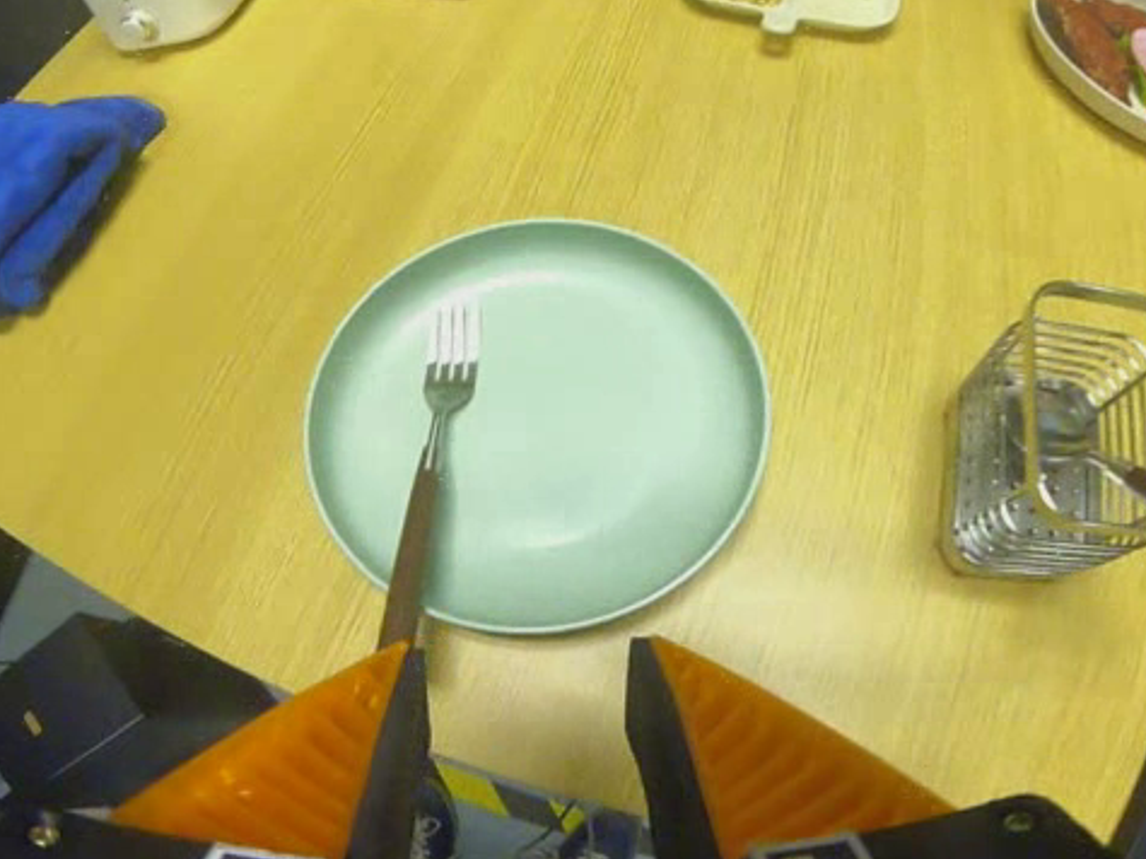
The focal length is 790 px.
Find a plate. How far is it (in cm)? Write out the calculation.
Location: (633, 411)
Opposite edges: (307, 428), (768, 428)
Size in the image = 768 − 307 = 461 px
True size ≈ 20.4 cm
Depth = focal length × true size ÷ size in the image = 790 × 20.4 ÷ 461 = 35.0 cm
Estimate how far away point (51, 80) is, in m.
0.63
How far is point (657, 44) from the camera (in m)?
0.49
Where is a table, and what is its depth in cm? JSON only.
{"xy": [874, 172], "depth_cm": 40.0}
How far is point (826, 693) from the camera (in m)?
0.27
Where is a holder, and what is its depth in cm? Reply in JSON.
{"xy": [1082, 437], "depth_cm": 27.4}
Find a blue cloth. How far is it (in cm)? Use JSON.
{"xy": [18, 203], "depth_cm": 41.9}
